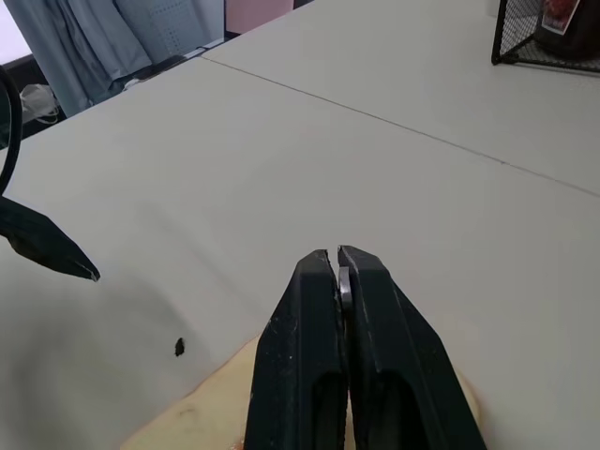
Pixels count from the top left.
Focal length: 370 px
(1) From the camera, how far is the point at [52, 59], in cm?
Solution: Approx. 101.0 cm
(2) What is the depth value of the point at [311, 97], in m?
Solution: Approx. 0.407 m
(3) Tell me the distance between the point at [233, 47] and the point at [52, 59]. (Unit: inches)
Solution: Approx. 28.4 in
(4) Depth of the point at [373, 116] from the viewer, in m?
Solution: Approx. 0.351 m
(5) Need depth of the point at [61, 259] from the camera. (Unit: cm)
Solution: Approx. 18.0 cm
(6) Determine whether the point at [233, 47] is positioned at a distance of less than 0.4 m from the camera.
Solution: No
